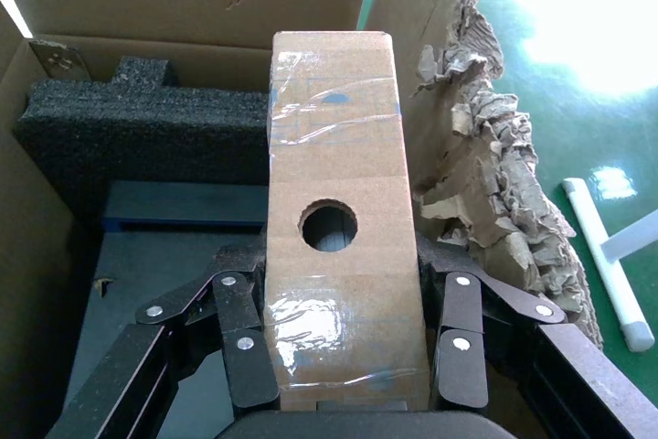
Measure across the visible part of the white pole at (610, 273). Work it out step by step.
Real size: about 60.1 cm
Edges: (568, 179), (645, 350)
Apparent size = sqrt((645 - 568)^2 + (350 - 179)^2) = 188 px
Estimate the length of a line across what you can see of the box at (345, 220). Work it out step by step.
Real size: about 4.7 cm
Edges: (268, 226), (411, 216)
Apparent size = sqrt((411 - 268)^2 + (226 - 216)^2) = 143 px
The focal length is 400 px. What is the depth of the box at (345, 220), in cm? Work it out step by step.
Depth = focal length * real size / apparent size = 400 * 4.7 / 143 = 13.1 cm
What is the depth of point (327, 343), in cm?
11.8
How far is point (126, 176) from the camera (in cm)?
36.8
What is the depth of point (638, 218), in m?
1.474
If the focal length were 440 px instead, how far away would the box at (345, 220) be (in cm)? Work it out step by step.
Depth = focal length * real size / apparent size = 440 * 4.7 / 143 = 14.5 cm
